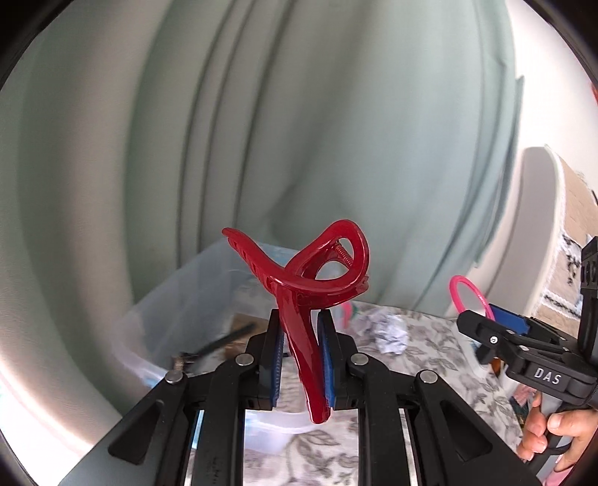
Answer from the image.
the surface at (390, 223) distance from lens:
45.7 centimeters
the surface at (281, 82) camera depth:
34.7 centimeters
camera-to-surface at (320, 159) distance:
42.0 centimeters
the surface at (295, 184) or the surface at (194, 407) farther away:
the surface at (295, 184)
